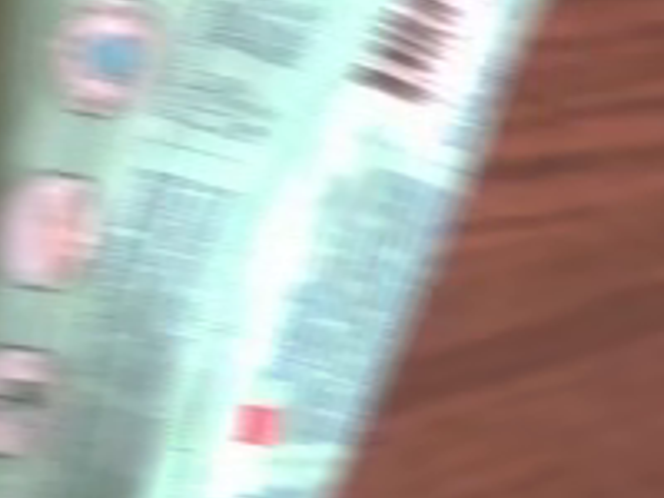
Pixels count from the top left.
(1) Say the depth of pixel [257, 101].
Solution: 5.0 inches
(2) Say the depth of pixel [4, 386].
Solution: 4.9 inches
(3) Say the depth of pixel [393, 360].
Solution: 7.6 inches
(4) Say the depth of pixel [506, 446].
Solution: 8.8 inches
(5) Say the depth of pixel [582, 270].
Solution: 8.5 inches
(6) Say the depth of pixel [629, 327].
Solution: 9.1 inches
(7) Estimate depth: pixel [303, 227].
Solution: 5.5 inches
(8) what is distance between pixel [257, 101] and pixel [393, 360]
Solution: 3.1 inches
